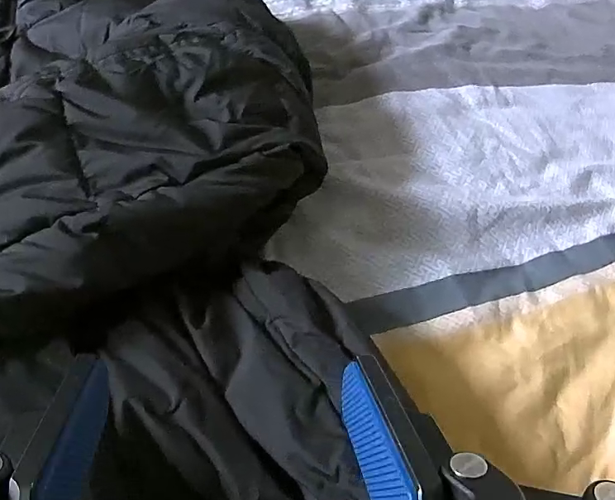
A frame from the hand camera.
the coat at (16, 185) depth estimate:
9 inches.
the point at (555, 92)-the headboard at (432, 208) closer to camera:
No headboard visible.
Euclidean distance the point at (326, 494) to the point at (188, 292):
5 inches.
